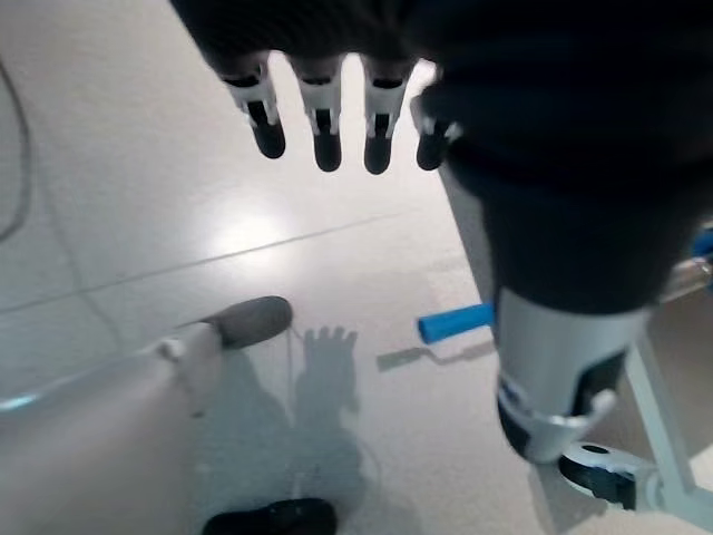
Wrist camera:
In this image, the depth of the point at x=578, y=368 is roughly 9.9cm.
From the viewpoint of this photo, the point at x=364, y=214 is 65.0cm away.
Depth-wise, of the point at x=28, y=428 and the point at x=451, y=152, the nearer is the point at x=451, y=152.
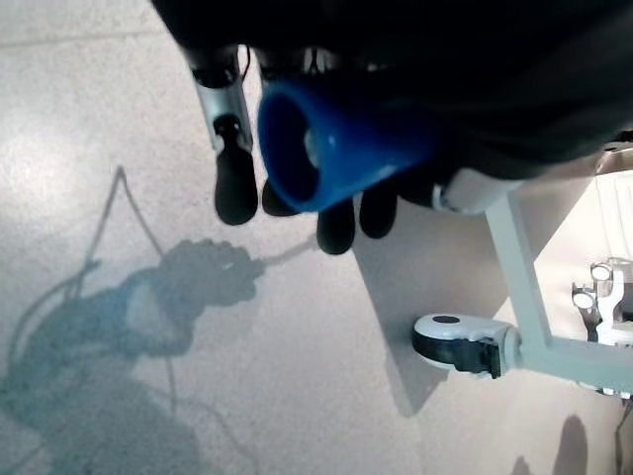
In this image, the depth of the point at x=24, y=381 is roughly 25.7cm.
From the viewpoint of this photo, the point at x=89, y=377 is 28.0cm away.
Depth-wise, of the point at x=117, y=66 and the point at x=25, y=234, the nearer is the point at x=25, y=234.
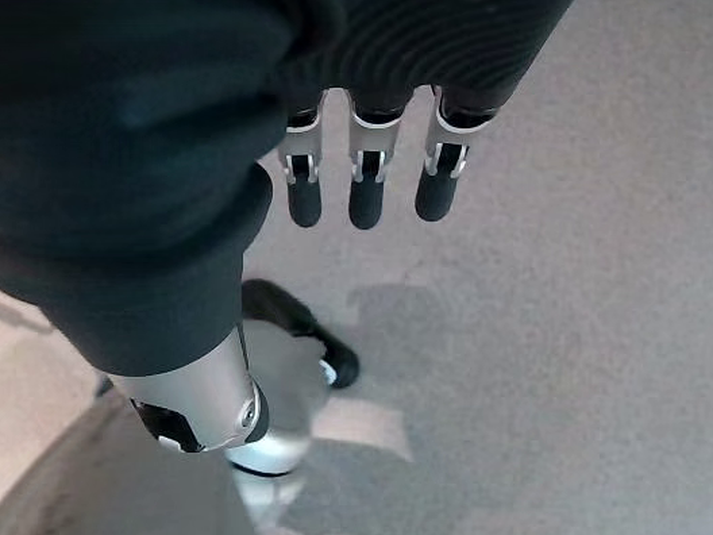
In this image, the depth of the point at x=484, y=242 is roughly 53.8cm.
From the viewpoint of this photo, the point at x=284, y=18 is 6.1cm away.
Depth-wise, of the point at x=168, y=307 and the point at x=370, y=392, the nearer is the point at x=168, y=307.
